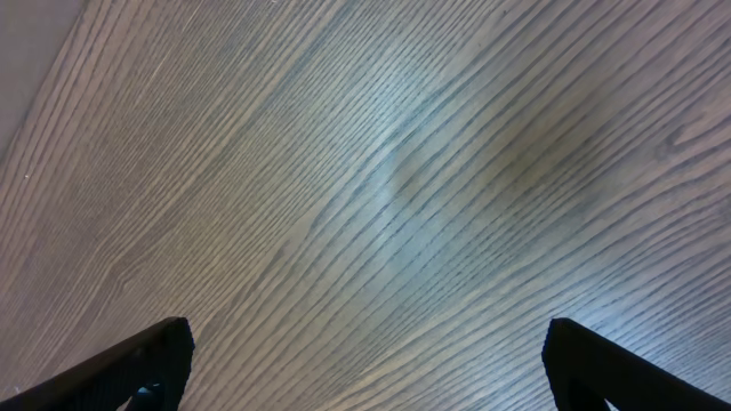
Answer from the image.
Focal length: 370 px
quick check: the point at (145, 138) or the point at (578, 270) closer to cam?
the point at (578, 270)

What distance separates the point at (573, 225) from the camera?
around 241 mm

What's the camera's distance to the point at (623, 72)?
around 217 mm

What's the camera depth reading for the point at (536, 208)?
around 245 mm

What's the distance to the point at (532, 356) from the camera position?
around 265 mm

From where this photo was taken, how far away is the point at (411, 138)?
around 256 mm

